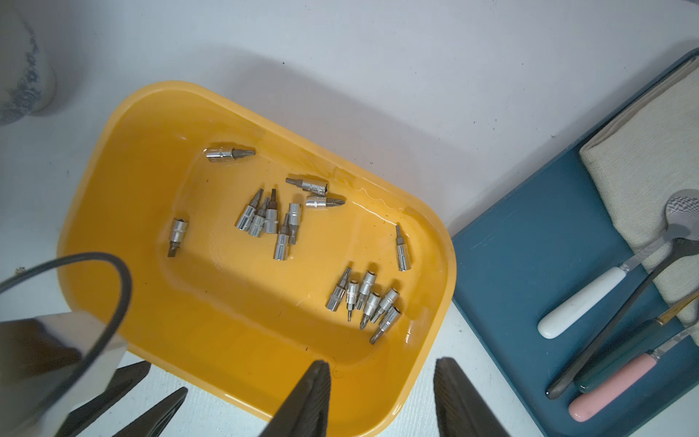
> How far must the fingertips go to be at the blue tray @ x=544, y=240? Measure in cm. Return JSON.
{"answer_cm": 21.3}
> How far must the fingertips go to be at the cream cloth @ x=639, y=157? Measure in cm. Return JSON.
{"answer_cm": 27.2}
